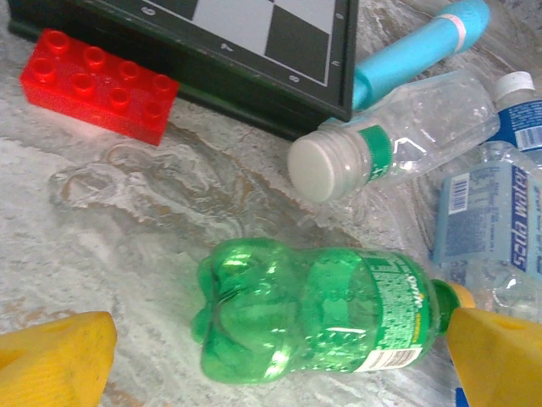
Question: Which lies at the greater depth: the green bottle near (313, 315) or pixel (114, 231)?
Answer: pixel (114, 231)

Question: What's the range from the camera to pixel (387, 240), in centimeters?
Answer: 23.8 cm

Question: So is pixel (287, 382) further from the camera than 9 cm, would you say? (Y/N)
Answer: Y

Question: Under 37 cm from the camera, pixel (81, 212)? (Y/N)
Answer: Y

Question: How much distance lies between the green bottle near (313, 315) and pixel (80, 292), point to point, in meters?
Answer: 0.104 m

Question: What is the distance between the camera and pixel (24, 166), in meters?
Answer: 0.151 m

